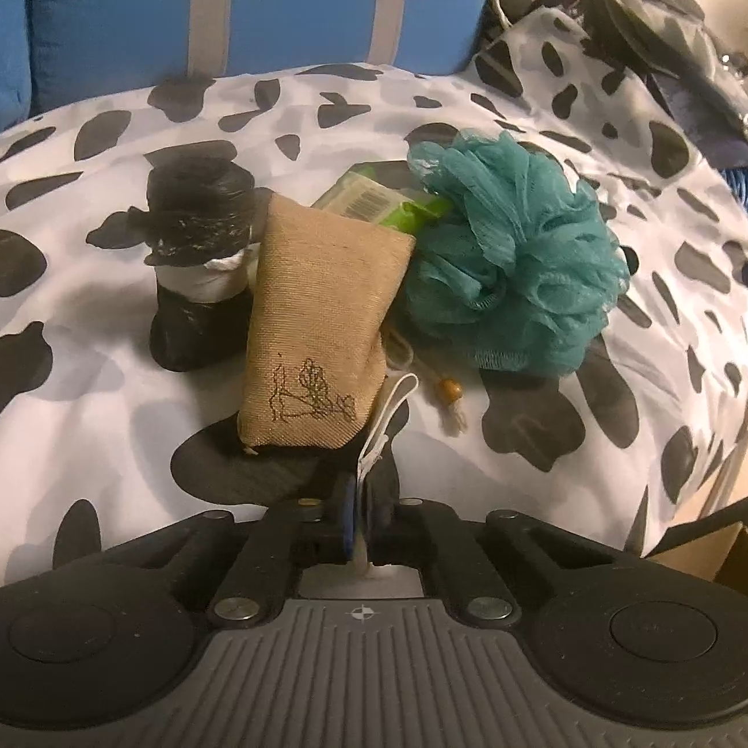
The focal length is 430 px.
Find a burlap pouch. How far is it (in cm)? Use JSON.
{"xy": [328, 274], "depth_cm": 15.7}
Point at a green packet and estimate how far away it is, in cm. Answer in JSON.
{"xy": [382, 193], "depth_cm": 18.6}
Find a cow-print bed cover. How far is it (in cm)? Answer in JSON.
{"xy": [50, 437], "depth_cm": 14.7}
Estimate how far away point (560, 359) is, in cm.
19.1
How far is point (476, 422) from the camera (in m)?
0.198
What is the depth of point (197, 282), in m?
0.158
